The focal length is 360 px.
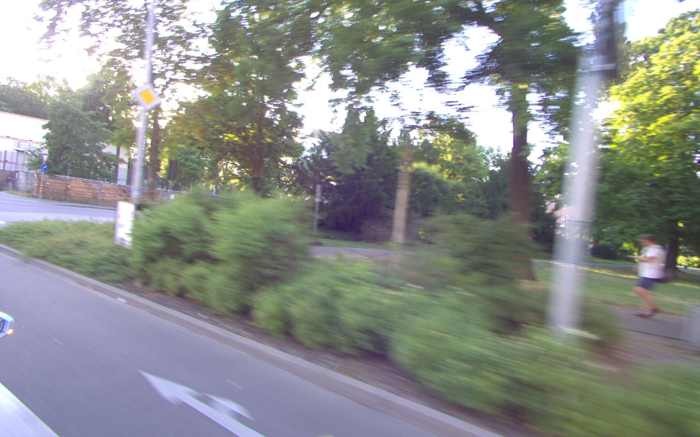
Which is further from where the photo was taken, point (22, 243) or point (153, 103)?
point (22, 243)

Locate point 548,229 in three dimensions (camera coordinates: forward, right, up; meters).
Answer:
(34.40, 18.86, -0.14)

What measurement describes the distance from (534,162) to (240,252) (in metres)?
9.35

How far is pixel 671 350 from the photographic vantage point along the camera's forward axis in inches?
225

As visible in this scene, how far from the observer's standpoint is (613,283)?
1833cm

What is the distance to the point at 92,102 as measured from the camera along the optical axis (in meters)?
49.2

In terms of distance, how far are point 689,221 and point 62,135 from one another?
160 feet

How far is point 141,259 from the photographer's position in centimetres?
590

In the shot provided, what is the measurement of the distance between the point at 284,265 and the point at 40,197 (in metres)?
37.2

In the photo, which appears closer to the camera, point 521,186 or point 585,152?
point 585,152

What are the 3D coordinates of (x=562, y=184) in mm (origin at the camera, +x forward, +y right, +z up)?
(21590, 12647, 2519)

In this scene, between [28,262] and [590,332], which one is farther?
[28,262]

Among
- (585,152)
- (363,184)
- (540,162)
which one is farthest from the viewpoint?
(363,184)

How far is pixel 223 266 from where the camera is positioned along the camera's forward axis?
210 inches

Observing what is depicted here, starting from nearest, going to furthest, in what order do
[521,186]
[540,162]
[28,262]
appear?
[28,262], [540,162], [521,186]

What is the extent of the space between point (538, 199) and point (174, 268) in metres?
41.7

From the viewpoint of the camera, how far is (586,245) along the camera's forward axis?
3.93 meters

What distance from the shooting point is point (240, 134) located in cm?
1767

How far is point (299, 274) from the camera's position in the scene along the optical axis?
17.3 ft

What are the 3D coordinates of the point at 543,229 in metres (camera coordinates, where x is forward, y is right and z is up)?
(34.57, 18.41, -0.08)

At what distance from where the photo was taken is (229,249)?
185 inches

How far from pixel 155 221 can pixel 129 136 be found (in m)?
5.55

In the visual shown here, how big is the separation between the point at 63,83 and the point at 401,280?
9.98 meters
